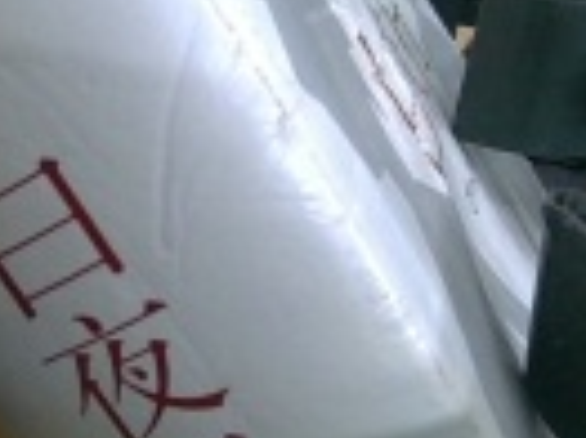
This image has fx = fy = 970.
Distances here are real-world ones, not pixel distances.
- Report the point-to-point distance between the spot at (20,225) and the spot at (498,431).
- 4.2 centimeters
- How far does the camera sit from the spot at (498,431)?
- 8.2 centimeters
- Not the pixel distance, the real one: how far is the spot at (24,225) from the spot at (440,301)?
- 3.6 centimeters
